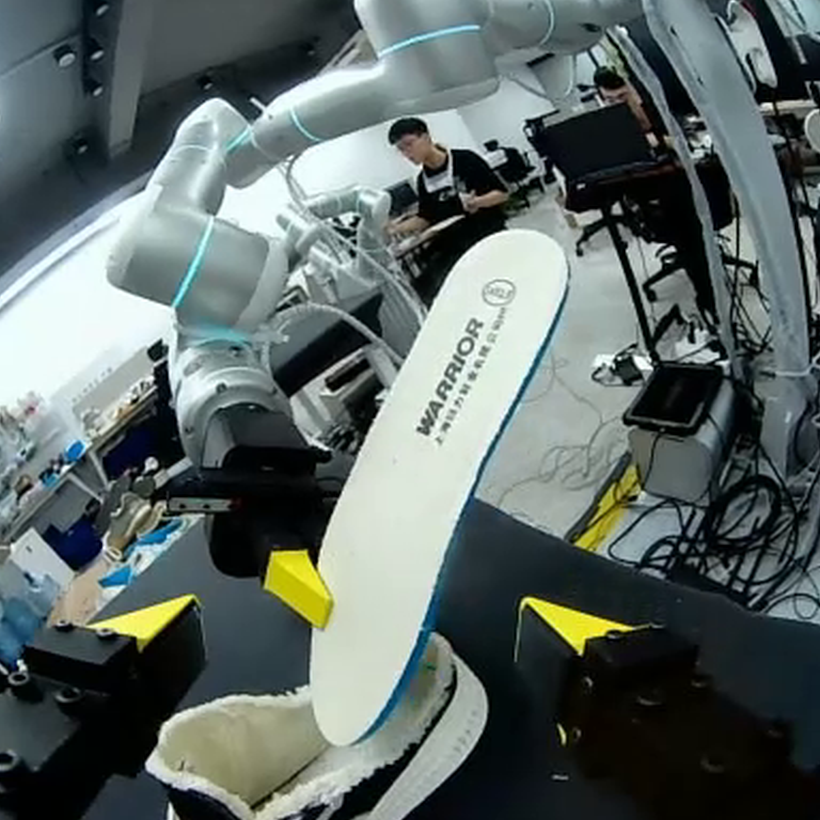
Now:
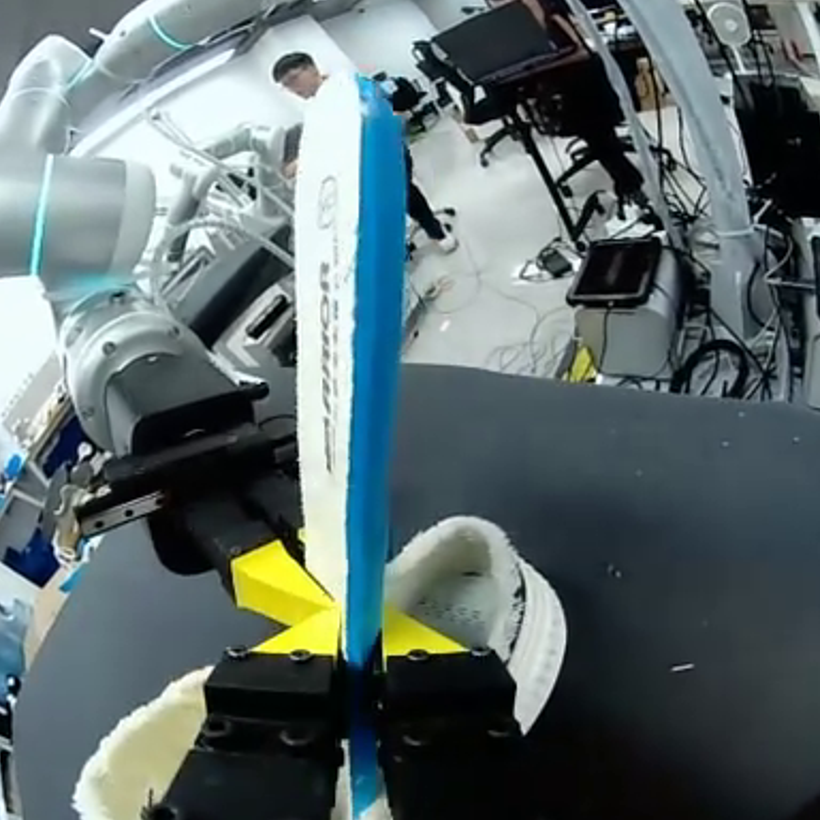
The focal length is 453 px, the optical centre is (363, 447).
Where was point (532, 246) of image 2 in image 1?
[610, 348]
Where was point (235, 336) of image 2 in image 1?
[315, 383]
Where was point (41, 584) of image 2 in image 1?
[75, 568]
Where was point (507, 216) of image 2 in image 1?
[591, 311]
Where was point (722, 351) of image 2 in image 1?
[762, 486]
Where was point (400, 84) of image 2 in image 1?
[510, 155]
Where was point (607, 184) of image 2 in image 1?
[690, 294]
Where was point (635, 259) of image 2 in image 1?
[694, 386]
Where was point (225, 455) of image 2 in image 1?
moved
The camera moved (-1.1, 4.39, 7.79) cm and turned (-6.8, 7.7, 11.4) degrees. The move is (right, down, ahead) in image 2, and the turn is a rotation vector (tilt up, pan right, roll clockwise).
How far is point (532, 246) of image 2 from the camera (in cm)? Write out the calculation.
In image 1: (610, 348)
Lens distortion: too large to triangulate
Estimated depth ~ 179.6 cm
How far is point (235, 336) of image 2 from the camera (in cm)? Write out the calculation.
In image 1: (315, 383)
Lens distortion: small
Without the rotation = (315, 383) rotated by (6.8, -7.7, -11.4) degrees = (233, 342)
Disparity in y = 342 - 336 = 6 px, too small to triangulate
Estimated depth ~ 218.8 cm
